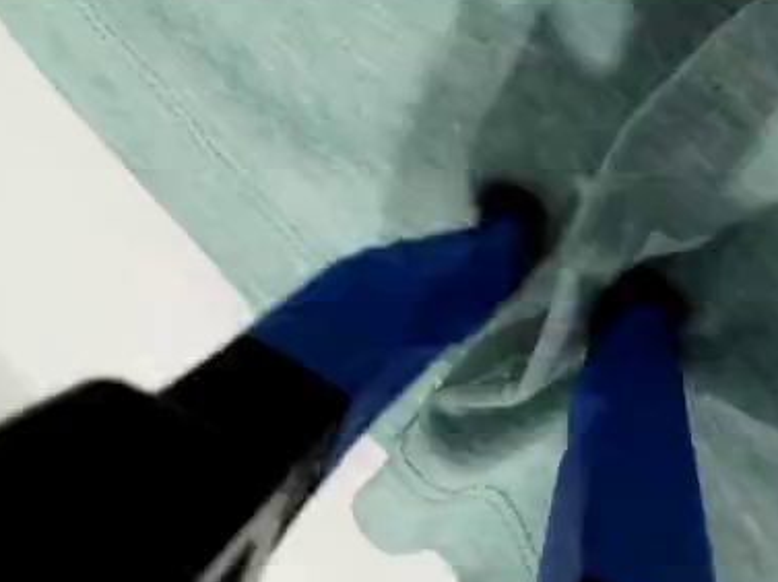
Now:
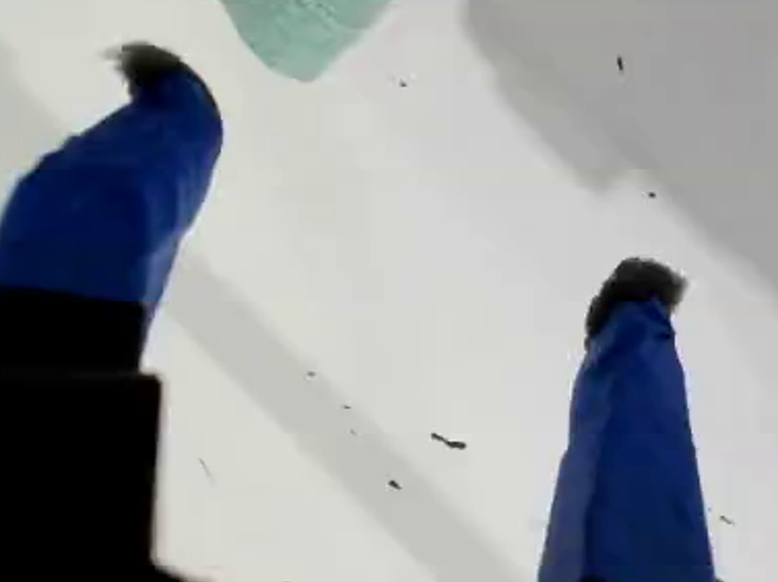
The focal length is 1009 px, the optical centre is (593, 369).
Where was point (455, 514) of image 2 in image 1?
out of view
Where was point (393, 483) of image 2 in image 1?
out of view
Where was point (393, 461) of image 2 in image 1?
out of view
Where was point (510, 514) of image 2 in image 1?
out of view
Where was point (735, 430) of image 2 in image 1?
out of view
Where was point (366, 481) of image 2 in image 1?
out of view
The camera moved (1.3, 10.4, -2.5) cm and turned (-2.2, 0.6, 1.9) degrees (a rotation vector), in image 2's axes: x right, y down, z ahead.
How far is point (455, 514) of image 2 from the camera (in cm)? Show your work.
Same point in image 1: out of view, so can't triangulate
Depth by eye ≈ 27.4 cm
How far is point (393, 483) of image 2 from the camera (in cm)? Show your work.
Same point in image 1: out of view, so can't triangulate
Depth by eye ≈ 27.8 cm
